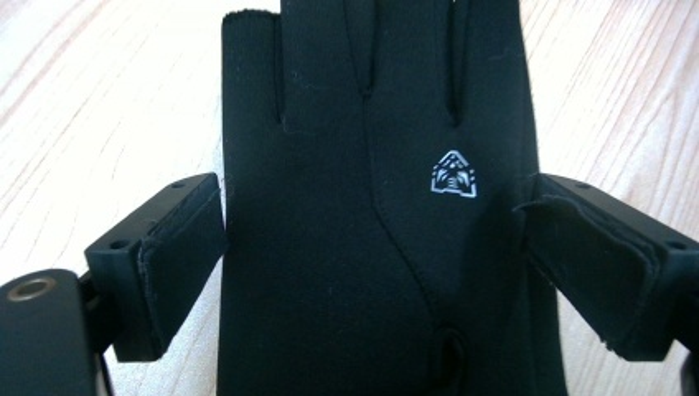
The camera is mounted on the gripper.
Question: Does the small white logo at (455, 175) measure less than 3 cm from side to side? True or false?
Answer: True

